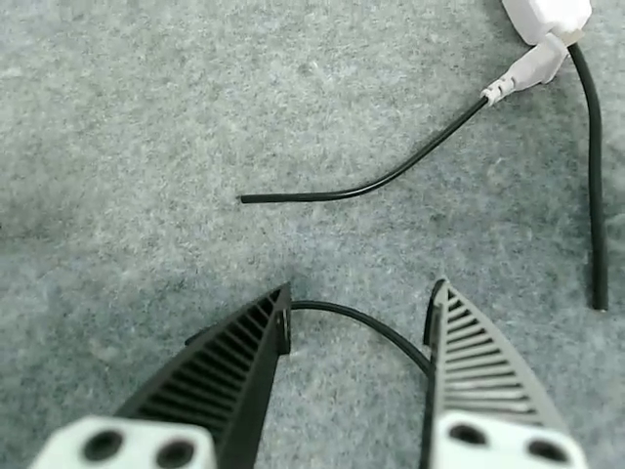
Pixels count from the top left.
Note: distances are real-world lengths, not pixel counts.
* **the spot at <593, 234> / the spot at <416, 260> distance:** 0.073 metres
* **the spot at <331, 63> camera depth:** 0.225 metres
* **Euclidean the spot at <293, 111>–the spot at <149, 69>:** 0.081 metres
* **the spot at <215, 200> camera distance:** 0.198 metres
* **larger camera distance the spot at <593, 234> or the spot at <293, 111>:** the spot at <293, 111>
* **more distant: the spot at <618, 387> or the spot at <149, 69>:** the spot at <149, 69>
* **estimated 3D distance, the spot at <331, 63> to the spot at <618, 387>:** 0.187 metres
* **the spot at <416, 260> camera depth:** 0.182 metres
